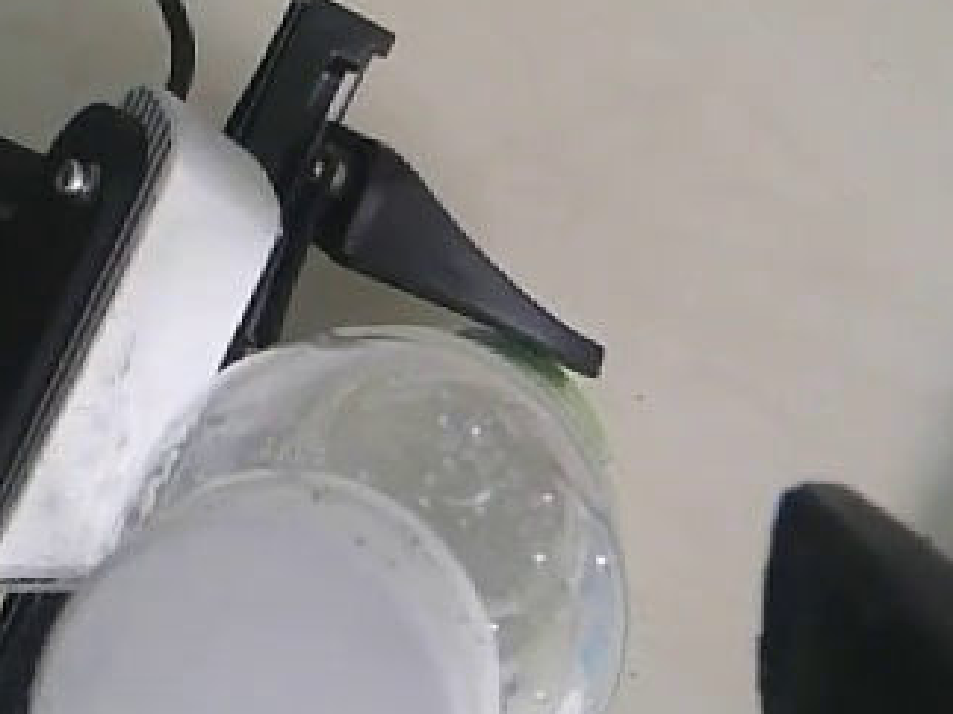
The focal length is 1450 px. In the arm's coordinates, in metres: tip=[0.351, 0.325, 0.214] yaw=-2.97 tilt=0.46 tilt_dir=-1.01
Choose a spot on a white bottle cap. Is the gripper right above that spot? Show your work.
White bottle cap: pixel (264, 703)
Going straight down, the gripper lands at: (394, 586)
Gap right in the picture: about -0.011 m
Gap up in the picture: about -0.010 m
Picture right, in the arm's axes = (cos(yaw), sin(yaw)) = (cos(-2.97), sin(-2.97)) = (-0.985, -0.171)
Picture up, in the arm's axes = (-sin(yaw), cos(yaw)) = (0.171, -0.985)
Move = gap right * picture right + gap up * picture up = -0.011 * (-0.985, -0.171) + (-0.010) * (0.171, -0.985) = (0.009, 0.012) m
New position = tip + move = (0.351, 0.325) + (0.009, 0.012) = (0.360, 0.337) m
Distance to move = sqrt(0.009^2 + 0.012^2) = 0.015 m
Lined up (within 0.02 m)? 0.015 < 0.02, so yes
